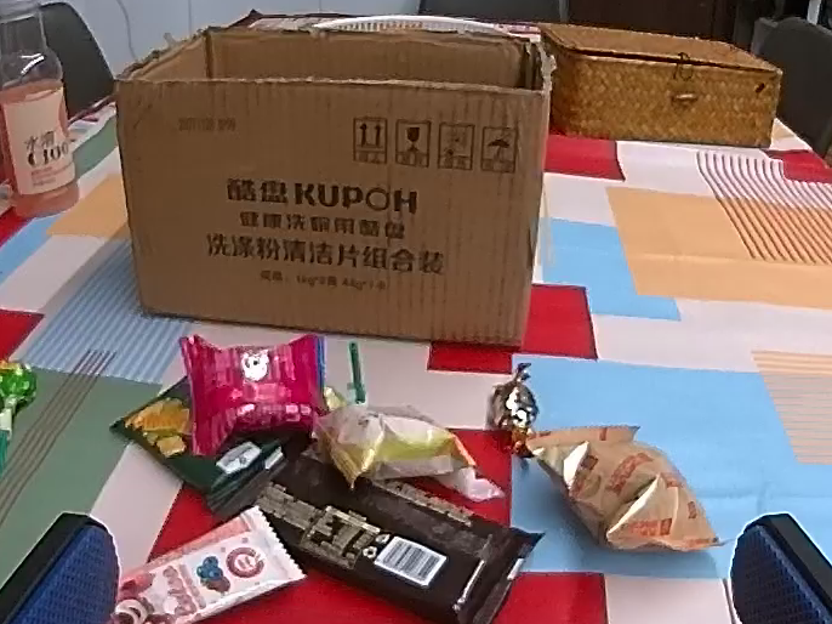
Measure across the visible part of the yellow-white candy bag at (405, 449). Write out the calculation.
Physical size ≈ 6.8 cm
Edge pixels: (316, 436), (473, 460)
Apparent size = √((473 − 316)² + (460 − 436)²) = 159 px
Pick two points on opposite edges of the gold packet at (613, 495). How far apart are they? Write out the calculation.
Physical size ≈ 4.4 cm
Edge pixels: (582, 521), (665, 454)
Apparent size = √((665 − 582)² + (521 − 454)²) = 107 px
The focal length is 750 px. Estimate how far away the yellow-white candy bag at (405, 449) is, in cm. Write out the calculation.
Distance = focal length × physical size ÷ apparent size = 750 × 6.8 ÷ 159 = 32.1 cm
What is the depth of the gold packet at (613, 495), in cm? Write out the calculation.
Distance = focal length × physical size ÷ apparent size = 750 × 4.4 ÷ 107 = 30.8 cm
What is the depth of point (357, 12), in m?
2.14
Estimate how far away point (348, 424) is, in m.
0.31
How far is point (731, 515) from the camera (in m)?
0.31
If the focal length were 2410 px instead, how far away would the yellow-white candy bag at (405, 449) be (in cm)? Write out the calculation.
Distance = focal length × physical size ÷ apparent size = 2410 × 6.8 ÷ 159 = 103.1 cm
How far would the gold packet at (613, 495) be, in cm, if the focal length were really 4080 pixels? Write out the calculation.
Distance = focal length × physical size ÷ apparent size = 4080 × 4.4 ÷ 107 = 167.8 cm
